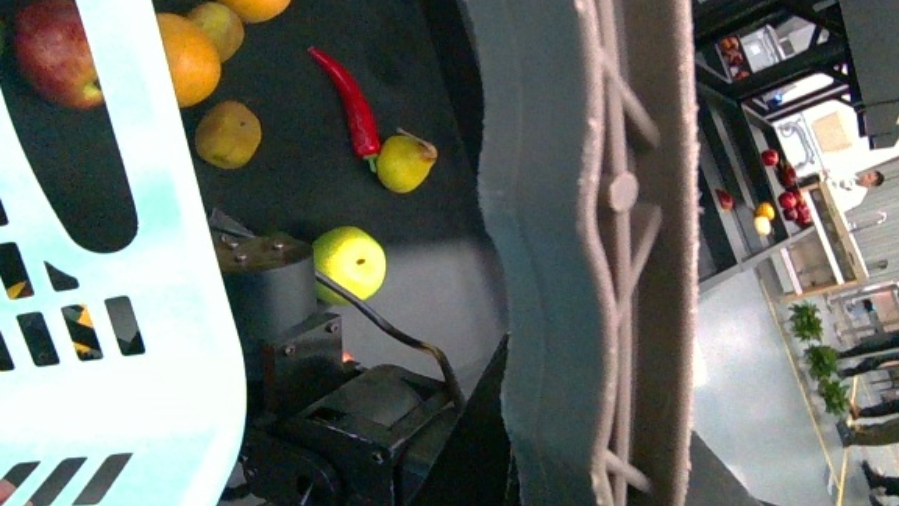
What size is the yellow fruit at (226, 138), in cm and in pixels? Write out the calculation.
True span ≈ 6.1 cm
Opposite edges: (213, 165), (243, 105)
Apparent span = √((243 - 213)² + (165 - 105)²) = 67 px
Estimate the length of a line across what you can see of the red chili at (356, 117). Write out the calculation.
True span ≈ 13.5 cm
Opposite edges: (326, 53), (375, 158)
Apparent span = √((375 - 326)² + (158 - 53)²) = 116 px
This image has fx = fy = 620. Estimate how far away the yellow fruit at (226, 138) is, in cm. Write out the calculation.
Depth = focal length × true span / apparent span = 620 × 6.1 / 67 = 56.4 cm
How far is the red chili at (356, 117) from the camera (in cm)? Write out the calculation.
Depth = focal length × true span / apparent span = 620 × 13.5 / 116 = 72.2 cm
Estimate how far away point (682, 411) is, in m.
0.064
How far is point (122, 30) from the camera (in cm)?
19.4
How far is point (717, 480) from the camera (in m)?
0.069
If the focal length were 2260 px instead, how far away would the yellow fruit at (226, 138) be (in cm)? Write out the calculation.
Depth = focal length × true span / apparent span = 2260 × 6.1 / 67 = 205.8 cm
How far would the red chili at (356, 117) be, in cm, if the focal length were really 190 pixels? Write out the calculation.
Depth = focal length × true span / apparent span = 190 × 13.5 / 116 = 22.1 cm
